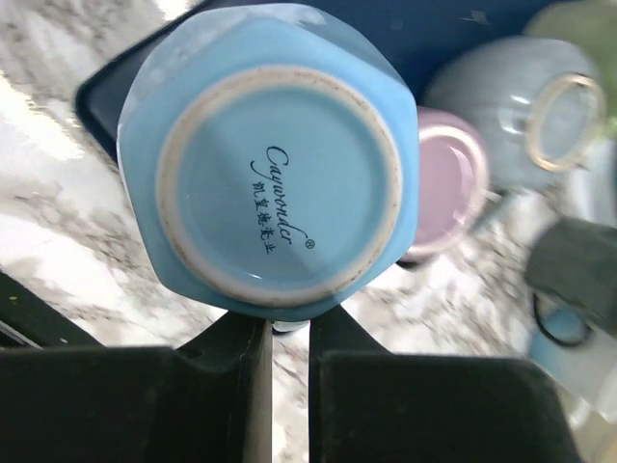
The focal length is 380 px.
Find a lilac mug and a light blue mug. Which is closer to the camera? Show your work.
Lilac mug: pixel (453, 154), depth: about 19.8 cm
Light blue mug: pixel (268, 127), depth: about 7.4 cm
Compare the depths: 7.4 < 19.8
Closer: light blue mug
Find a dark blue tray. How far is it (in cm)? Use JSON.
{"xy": [418, 34], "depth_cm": 25.6}
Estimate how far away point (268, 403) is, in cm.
10.8
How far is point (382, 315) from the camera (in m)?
0.340
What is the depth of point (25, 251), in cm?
22.2
